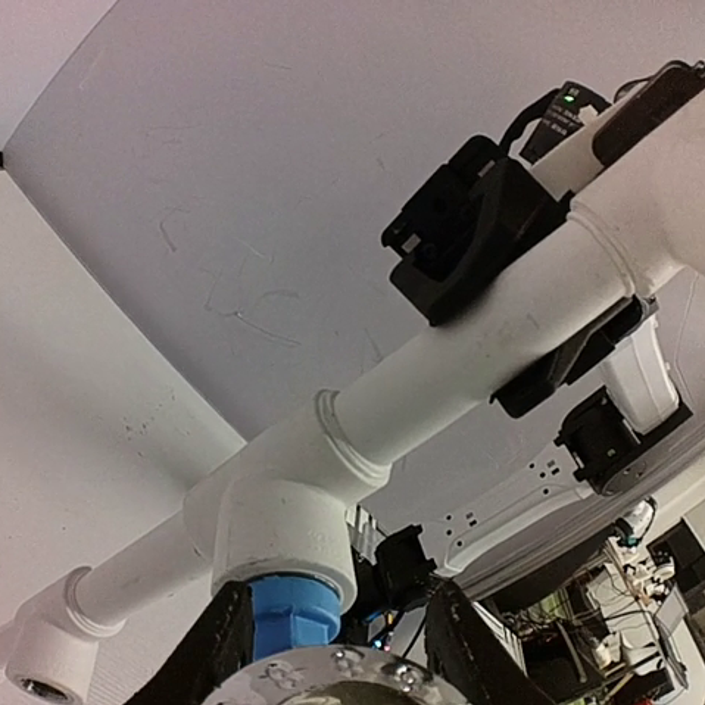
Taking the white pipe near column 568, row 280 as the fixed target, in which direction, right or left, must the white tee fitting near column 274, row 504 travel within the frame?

right

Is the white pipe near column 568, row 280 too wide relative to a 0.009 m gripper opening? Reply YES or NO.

YES

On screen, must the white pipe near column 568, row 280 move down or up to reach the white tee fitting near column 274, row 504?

down

